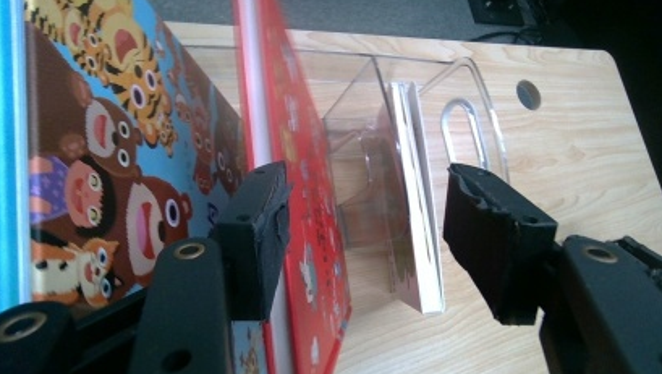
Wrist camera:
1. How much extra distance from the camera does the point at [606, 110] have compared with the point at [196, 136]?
approximately 40.3 cm
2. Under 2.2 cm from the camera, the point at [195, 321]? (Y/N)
N
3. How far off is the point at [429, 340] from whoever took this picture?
approximately 37.6 cm
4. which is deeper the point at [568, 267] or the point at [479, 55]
the point at [479, 55]
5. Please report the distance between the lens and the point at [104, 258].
approximately 9.7 cm
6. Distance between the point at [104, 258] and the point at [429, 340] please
approximately 35.7 cm
